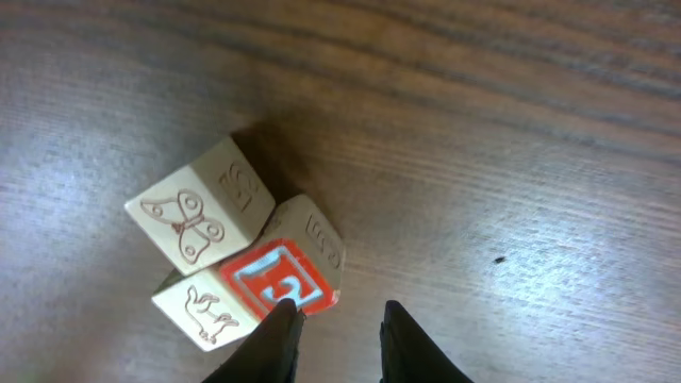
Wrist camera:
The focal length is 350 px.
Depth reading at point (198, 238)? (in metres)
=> 0.106 metres
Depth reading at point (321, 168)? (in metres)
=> 0.126 metres
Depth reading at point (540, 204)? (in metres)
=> 0.123 metres
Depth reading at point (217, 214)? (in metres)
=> 0.102 metres
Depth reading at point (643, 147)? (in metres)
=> 0.112 metres
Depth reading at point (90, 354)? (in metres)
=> 0.183 metres
